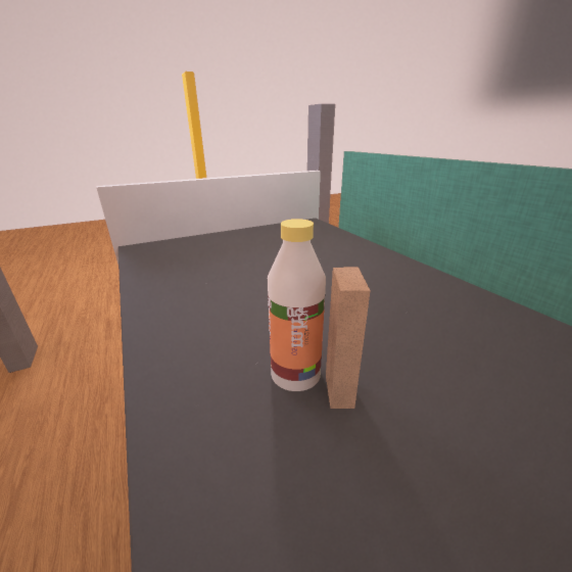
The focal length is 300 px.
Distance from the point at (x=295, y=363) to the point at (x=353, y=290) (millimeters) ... 111
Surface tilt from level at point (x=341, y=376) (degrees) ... 90
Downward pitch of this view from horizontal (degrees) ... 27
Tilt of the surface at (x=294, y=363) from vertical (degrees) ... 0
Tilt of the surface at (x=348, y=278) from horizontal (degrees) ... 0
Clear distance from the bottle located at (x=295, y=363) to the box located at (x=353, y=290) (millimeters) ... 6
